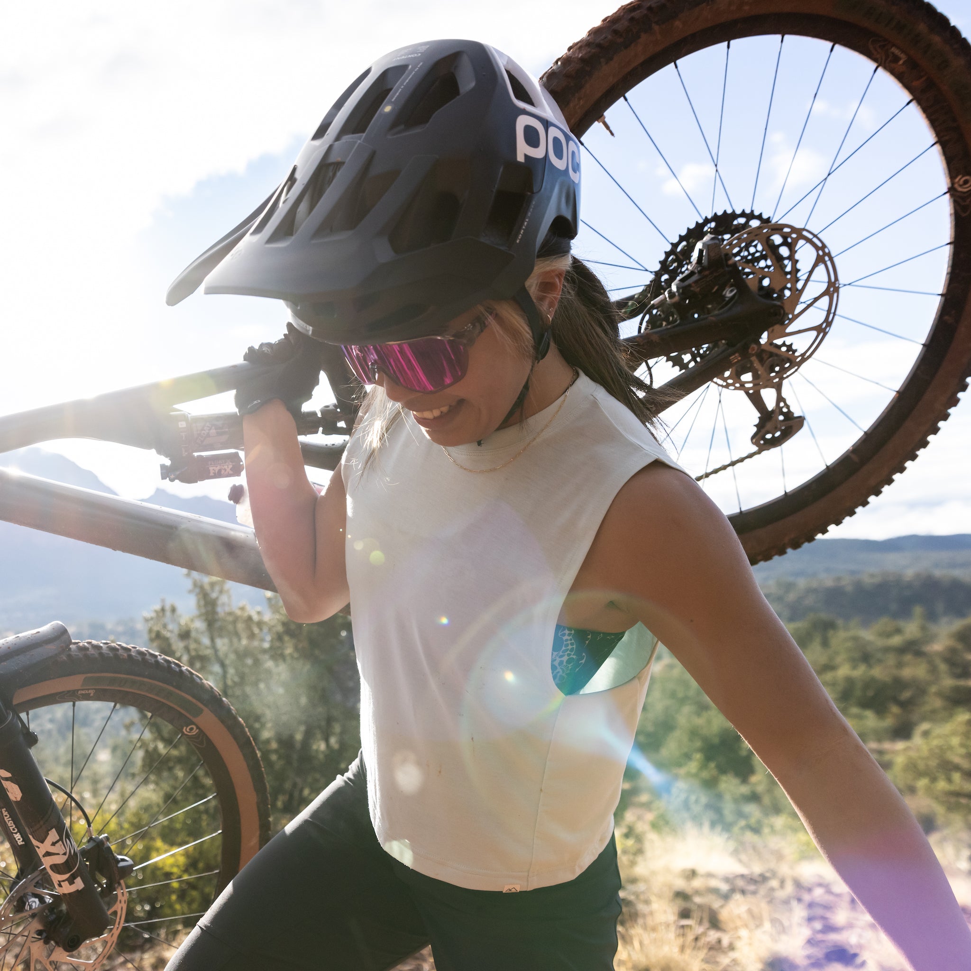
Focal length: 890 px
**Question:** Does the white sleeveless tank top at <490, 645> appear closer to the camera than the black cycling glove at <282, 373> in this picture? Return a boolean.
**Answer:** true

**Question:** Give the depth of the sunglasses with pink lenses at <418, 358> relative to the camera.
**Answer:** 653 millimeters

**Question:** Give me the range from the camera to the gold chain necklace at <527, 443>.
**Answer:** 696 millimeters

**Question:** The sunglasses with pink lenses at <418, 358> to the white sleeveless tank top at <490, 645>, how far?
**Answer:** 222 millimeters

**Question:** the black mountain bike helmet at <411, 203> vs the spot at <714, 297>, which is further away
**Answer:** the spot at <714, 297>

